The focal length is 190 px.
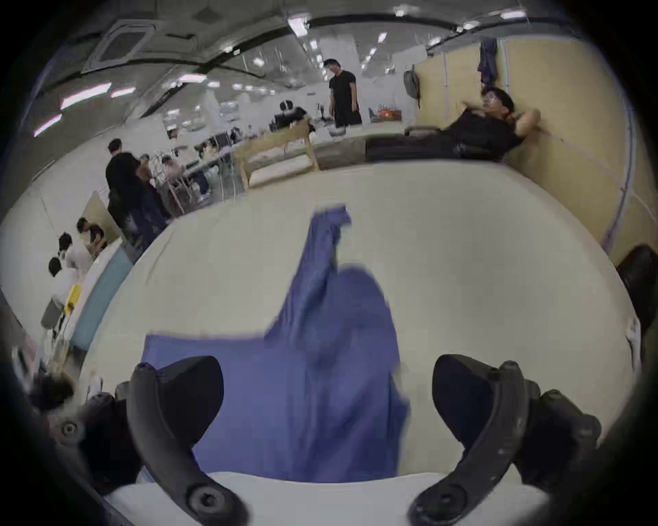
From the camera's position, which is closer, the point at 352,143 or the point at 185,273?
the point at 185,273

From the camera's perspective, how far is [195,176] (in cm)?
285.6

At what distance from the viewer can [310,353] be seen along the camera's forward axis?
0.854 feet

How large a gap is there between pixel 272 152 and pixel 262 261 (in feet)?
5.659

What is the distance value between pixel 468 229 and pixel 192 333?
659 mm

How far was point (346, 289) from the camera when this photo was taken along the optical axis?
33.2 cm

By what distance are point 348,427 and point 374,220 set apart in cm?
43.3

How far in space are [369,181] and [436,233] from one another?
0.366 metres

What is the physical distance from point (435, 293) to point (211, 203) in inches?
137.88

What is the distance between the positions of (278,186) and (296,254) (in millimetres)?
540

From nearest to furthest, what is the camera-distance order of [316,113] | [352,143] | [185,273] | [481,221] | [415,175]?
[481,221]
[185,273]
[415,175]
[352,143]
[316,113]

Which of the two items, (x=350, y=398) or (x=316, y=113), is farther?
(x=316, y=113)

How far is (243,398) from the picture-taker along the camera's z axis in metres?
0.226

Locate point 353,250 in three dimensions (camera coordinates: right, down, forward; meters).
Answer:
(0.052, -0.027, 0.408)

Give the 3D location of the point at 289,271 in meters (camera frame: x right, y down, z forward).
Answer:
(-0.085, 0.017, 0.404)

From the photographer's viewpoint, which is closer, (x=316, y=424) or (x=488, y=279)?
(x=316, y=424)

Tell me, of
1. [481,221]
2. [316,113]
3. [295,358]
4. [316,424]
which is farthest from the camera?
[316,113]

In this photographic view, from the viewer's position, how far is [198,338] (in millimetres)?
318

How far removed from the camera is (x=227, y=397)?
22.8cm

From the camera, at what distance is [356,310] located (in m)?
0.298

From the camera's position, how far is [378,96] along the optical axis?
173.54 inches

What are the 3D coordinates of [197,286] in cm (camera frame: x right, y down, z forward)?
(-34.6, 6.1, 43.6)

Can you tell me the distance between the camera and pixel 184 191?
298.4 cm
